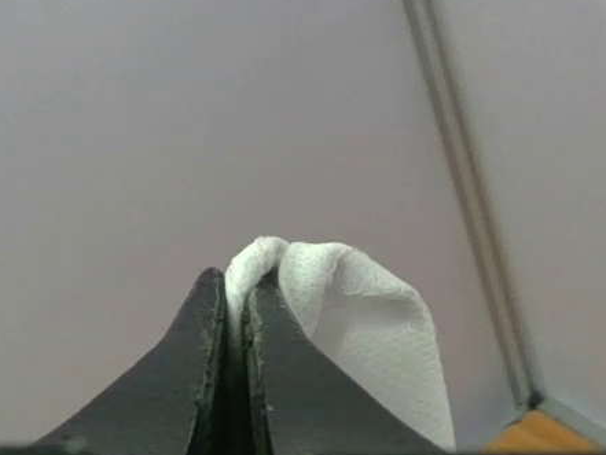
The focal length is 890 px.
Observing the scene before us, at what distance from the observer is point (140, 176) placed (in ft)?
2.53

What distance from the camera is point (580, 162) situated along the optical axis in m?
0.84

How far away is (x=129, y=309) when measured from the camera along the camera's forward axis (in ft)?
2.61

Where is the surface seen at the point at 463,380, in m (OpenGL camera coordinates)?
(0.183, -0.174, -1.049)

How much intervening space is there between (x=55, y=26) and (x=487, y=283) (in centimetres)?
57.3

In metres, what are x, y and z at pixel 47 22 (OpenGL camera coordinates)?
(-0.207, 0.166, -0.695)

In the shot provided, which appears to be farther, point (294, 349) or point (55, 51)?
point (55, 51)

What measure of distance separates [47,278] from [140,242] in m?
0.09

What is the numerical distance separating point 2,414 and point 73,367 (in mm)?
71

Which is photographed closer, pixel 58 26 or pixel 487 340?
pixel 58 26

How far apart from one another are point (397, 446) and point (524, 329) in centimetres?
103.2

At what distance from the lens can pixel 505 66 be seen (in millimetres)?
864

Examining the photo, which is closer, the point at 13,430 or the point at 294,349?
the point at 294,349

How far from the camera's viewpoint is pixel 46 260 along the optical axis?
2.439 ft

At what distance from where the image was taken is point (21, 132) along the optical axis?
70.6 centimetres

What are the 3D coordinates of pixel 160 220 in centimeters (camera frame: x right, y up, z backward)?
(-12.9, 0.7, -79.1)

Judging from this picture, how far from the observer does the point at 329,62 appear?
84.8cm

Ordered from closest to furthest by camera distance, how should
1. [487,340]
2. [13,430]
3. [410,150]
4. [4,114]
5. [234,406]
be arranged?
1. [234,406]
2. [4,114]
3. [13,430]
4. [410,150]
5. [487,340]

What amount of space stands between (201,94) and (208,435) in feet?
2.37

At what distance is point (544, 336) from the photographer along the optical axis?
1044 millimetres

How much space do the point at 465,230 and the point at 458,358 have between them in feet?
0.49

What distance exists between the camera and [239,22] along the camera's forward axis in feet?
2.58

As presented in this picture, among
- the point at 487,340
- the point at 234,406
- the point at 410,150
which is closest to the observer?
the point at 234,406
